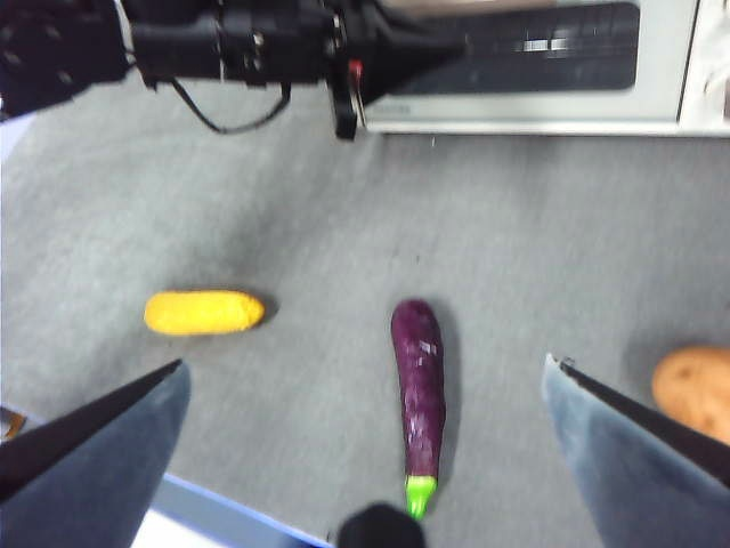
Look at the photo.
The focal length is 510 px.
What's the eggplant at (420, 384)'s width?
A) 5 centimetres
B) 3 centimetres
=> B)
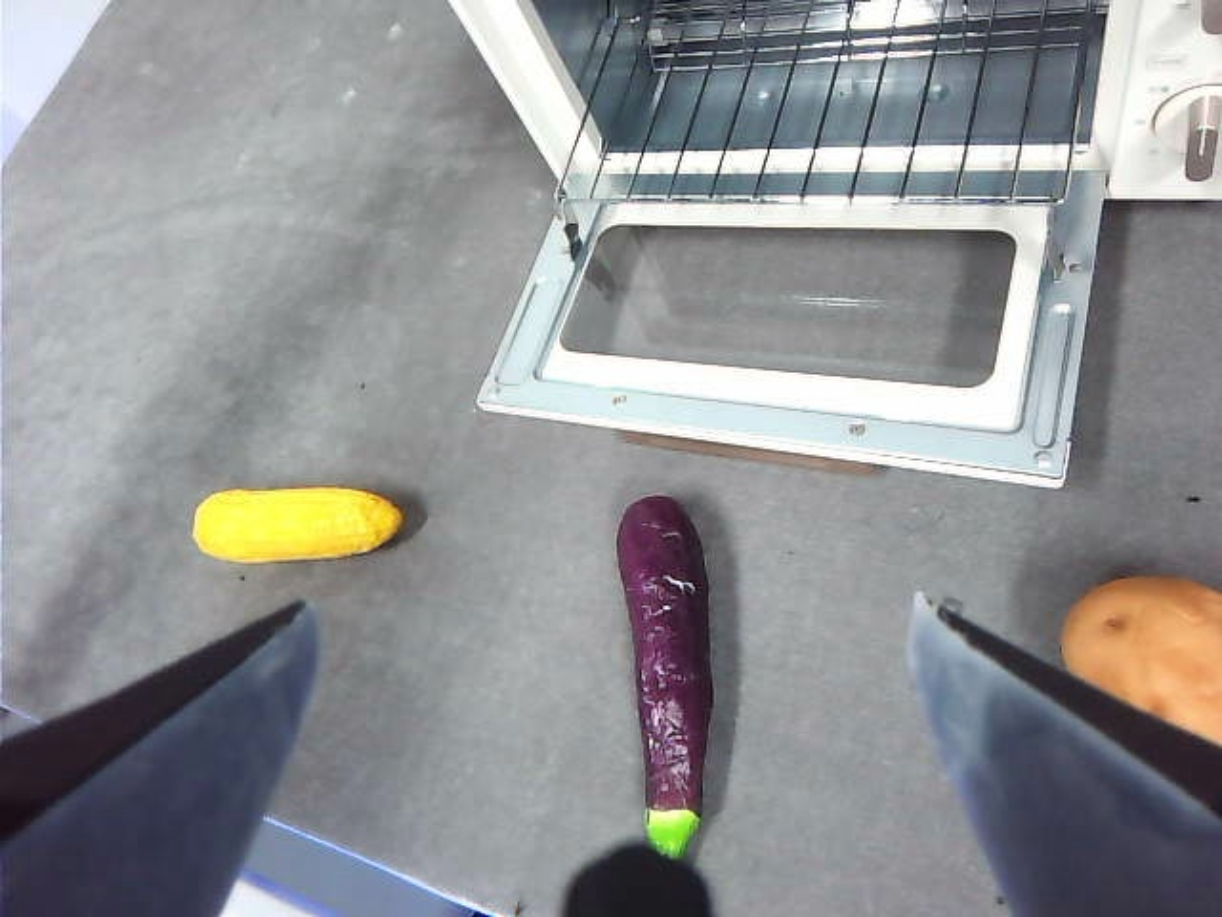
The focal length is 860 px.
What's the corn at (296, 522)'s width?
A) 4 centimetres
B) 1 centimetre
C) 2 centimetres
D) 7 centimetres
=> A)
